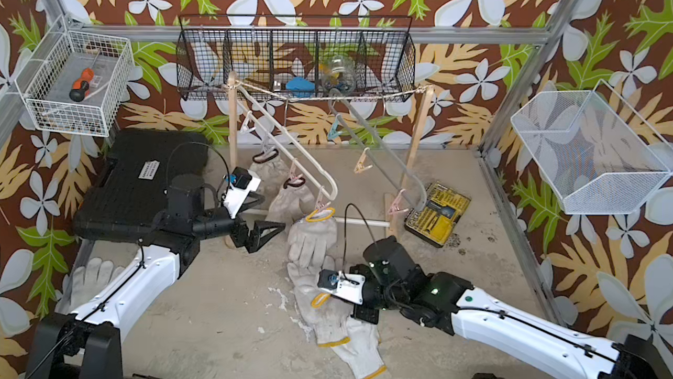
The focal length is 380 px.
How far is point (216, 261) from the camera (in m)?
0.989
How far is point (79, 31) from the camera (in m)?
0.922
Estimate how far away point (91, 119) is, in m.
0.795
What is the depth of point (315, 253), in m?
0.960
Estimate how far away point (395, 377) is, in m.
0.813
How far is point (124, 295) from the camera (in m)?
0.500
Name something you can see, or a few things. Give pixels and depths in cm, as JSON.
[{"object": "black plastic tool case", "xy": [135, 180], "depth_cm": 105.5}, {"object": "orange black screwdriver", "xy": [81, 87], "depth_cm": 81.2}, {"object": "white mesh basket", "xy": [577, 139], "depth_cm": 88.7}, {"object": "white wire basket", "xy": [77, 80], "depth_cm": 81.7}]
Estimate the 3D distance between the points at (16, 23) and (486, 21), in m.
1.065
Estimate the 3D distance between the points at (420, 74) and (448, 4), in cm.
19.3
